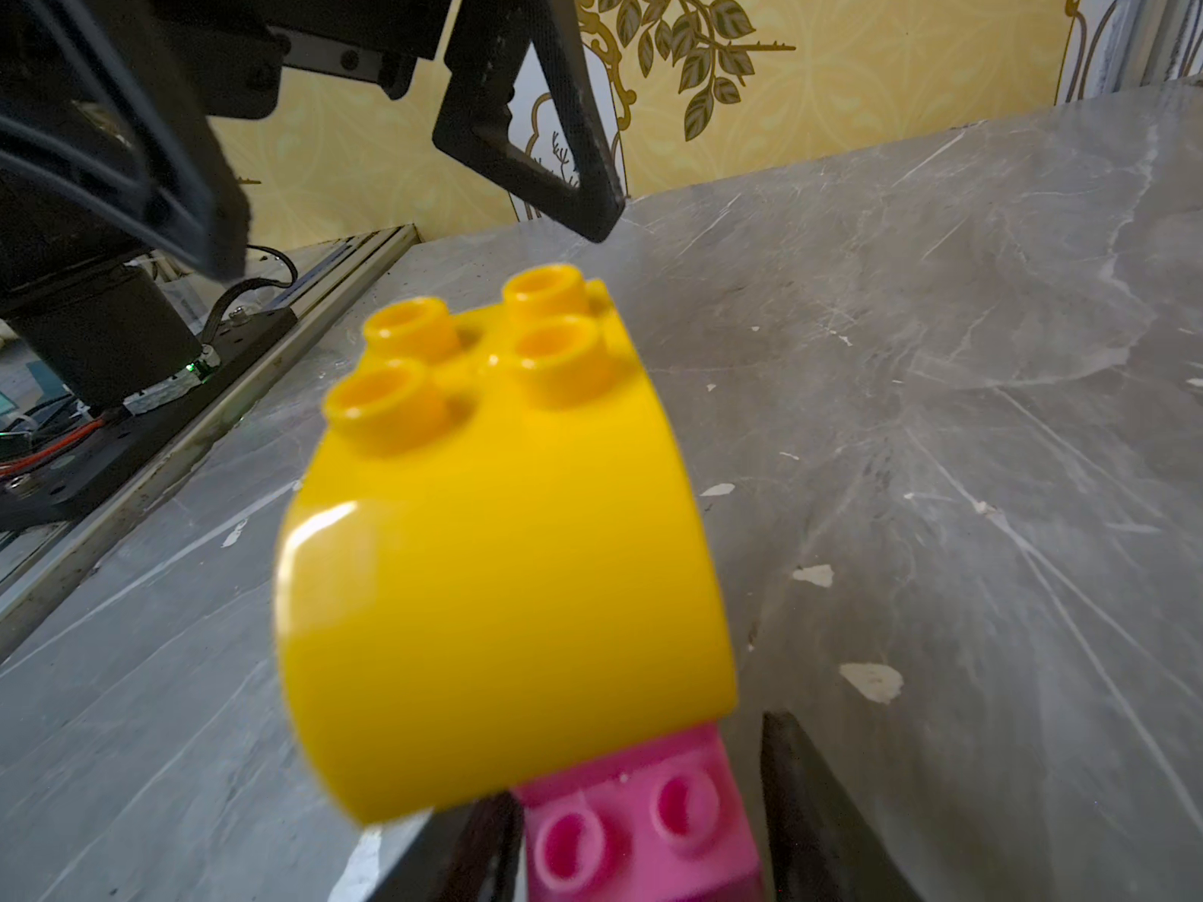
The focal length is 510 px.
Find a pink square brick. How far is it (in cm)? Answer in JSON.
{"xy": [639, 836], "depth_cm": 6.2}
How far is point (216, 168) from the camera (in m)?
0.078
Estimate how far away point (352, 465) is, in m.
0.059
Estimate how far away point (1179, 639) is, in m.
0.106
